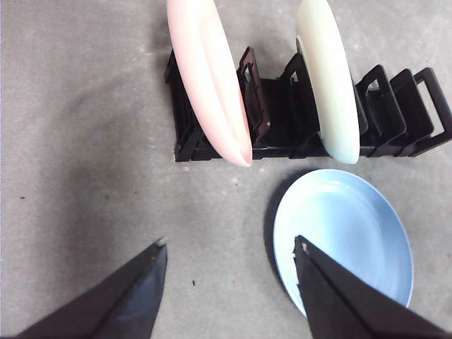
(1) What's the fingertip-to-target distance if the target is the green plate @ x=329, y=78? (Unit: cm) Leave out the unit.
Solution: 22.2
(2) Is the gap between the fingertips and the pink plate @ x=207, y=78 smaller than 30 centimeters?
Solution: Yes.
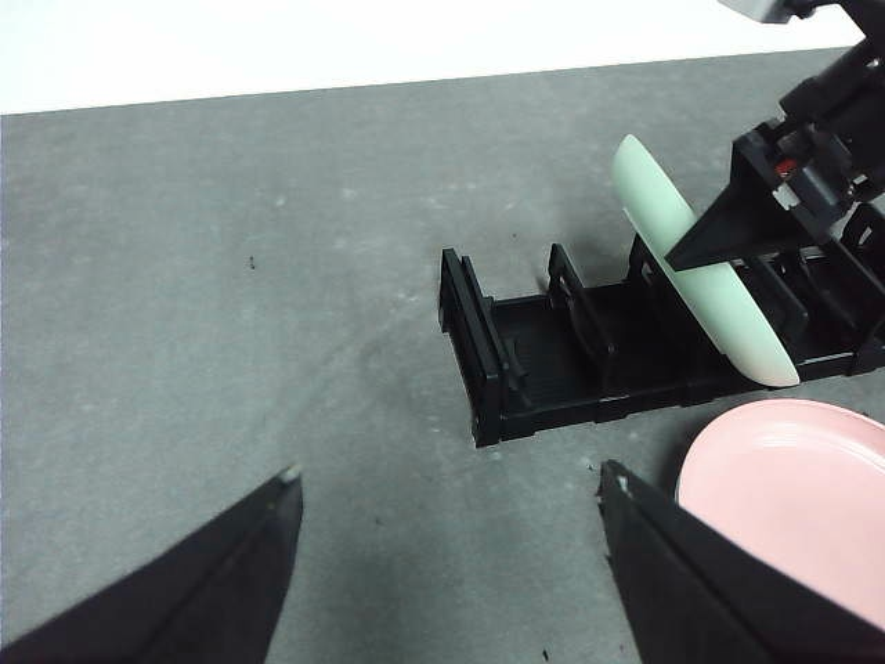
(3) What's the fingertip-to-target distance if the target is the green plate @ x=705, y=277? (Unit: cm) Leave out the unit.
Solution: 26.9
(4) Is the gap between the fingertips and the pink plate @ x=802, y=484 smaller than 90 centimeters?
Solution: Yes.
